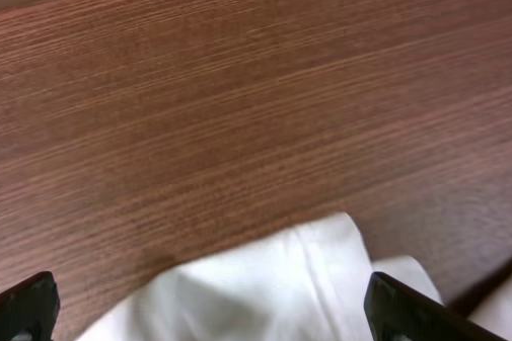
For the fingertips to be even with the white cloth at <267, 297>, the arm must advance 3 cm.
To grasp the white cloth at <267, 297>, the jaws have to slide right.
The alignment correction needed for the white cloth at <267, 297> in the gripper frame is 2 cm right and 4 cm down.
